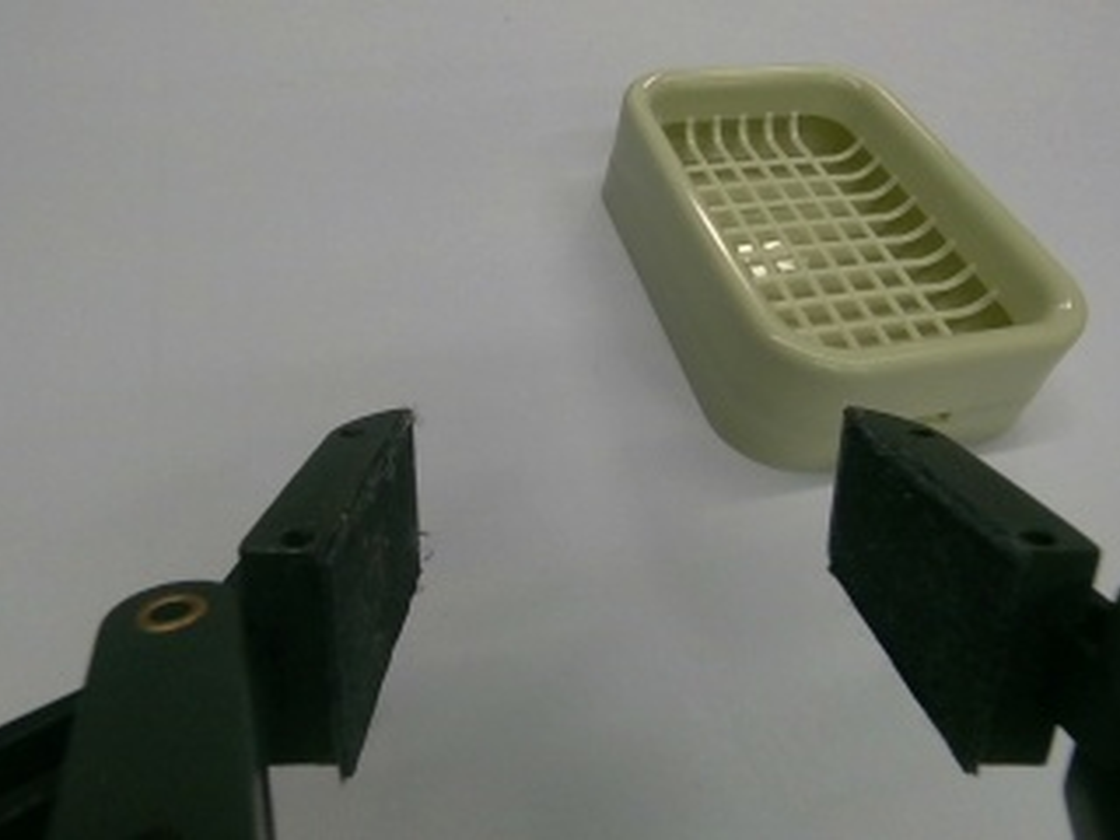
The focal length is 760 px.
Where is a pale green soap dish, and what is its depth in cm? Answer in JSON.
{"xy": [852, 288], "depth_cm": 19.4}
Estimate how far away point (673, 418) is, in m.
0.182
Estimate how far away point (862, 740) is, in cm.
13.8
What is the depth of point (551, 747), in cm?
13.3
